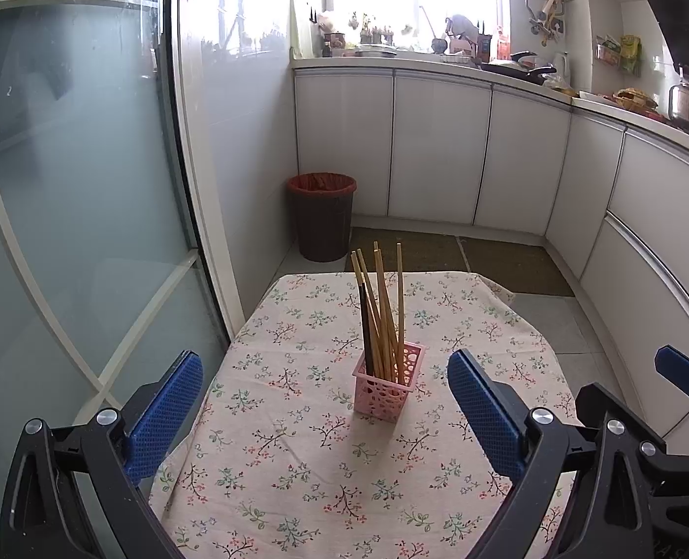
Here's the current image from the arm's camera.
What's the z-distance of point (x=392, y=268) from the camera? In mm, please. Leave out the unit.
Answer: 1165
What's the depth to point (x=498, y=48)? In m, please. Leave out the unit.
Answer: 1.187
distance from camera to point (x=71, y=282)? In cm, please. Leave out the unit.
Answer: 19.2
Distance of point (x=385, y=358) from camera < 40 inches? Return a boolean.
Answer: true
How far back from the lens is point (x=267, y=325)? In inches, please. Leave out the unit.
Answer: 22.0
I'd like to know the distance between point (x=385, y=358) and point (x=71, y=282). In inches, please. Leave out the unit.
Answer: 14.8
